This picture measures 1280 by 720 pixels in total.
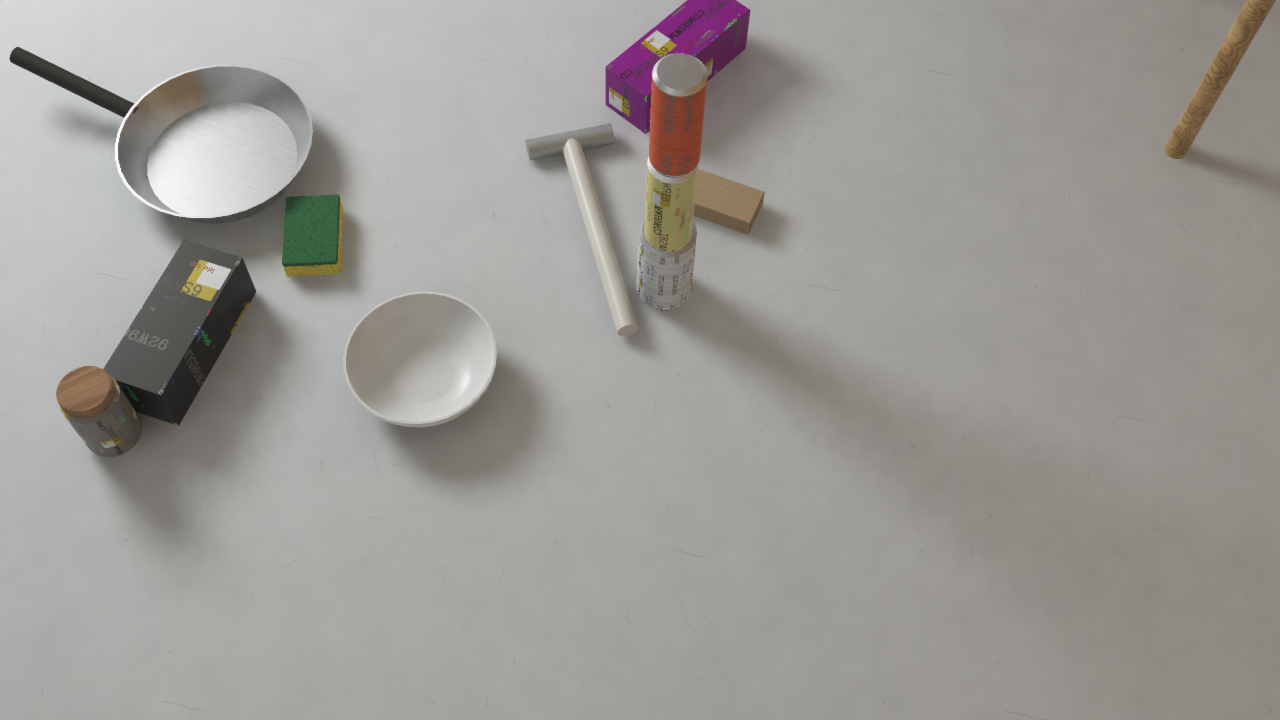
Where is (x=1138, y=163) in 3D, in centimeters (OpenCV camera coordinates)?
(63.9, -25.2, 176.5)

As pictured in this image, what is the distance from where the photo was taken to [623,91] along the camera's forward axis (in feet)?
5.705

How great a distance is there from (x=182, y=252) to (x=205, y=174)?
0.179 metres

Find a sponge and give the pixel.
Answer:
(312,235)

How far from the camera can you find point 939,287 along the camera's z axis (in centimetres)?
166.5

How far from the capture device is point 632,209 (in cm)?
171.3

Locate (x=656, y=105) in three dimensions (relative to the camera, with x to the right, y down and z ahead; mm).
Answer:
(16, -247, 1335)

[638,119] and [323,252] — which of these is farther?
[638,119]

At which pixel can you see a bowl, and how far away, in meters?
(420, 359), 1.596 meters

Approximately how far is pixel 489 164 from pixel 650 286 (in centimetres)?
29.7

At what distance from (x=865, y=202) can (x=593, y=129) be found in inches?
13.96

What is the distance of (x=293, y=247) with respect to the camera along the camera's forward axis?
1640mm

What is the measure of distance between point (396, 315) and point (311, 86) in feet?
1.298

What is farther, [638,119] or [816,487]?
[638,119]

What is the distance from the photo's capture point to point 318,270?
1644 mm

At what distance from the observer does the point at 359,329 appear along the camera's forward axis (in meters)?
1.568

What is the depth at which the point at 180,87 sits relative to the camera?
1.752m

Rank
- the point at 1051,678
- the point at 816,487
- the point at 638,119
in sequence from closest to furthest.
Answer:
the point at 1051,678
the point at 816,487
the point at 638,119

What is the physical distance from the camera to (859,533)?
1.505 meters
